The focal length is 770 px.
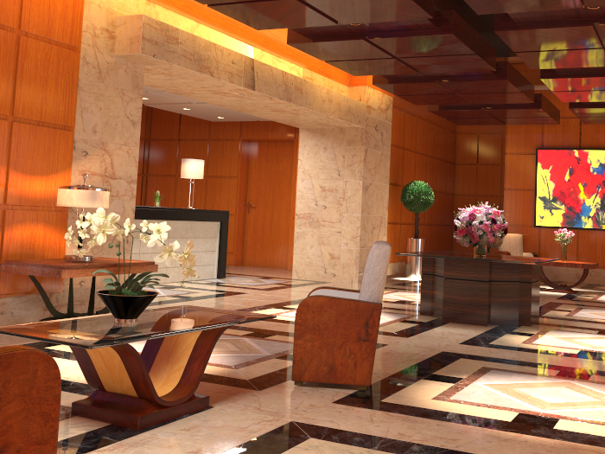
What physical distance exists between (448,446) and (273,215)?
12421 millimetres

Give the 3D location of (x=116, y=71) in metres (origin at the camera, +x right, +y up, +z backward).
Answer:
(-2.01, 1.68, -8.21)

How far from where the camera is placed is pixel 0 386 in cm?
271

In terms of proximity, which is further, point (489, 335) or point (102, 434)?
point (489, 335)

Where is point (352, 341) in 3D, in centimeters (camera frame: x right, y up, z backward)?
(33, -74, -507)

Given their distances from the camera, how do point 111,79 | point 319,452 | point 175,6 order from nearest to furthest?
1. point 319,452
2. point 111,79
3. point 175,6

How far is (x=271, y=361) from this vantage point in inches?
234

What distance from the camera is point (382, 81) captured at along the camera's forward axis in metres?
12.1

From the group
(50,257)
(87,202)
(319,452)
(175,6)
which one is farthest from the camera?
(175,6)

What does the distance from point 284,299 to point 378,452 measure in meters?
6.58

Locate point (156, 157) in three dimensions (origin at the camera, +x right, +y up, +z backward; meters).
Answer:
(-3.28, 1.55, -17.20)

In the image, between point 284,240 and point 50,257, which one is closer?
point 50,257

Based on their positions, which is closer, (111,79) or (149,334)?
(149,334)

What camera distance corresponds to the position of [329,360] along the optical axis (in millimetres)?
5084

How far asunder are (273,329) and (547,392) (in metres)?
3.01

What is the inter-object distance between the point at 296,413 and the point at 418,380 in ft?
4.44

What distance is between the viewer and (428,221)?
705 inches

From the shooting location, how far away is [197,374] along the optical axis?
4.42 m

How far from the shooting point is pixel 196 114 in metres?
14.4

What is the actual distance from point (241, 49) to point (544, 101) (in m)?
6.47

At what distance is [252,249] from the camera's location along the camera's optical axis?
16.4 meters

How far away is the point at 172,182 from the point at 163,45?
8.81 m

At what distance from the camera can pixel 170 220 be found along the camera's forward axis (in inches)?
461
